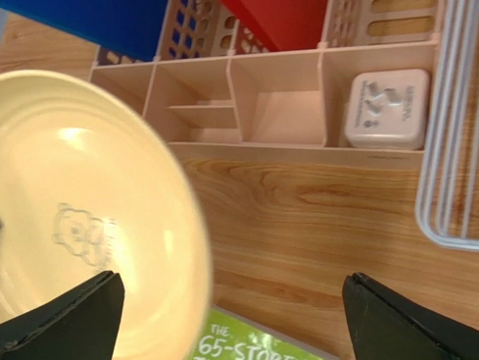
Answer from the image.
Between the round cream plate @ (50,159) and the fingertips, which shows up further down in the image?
the fingertips

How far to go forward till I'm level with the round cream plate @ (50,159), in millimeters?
112

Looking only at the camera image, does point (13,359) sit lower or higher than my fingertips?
lower

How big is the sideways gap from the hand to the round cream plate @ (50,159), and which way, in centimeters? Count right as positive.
-10.8

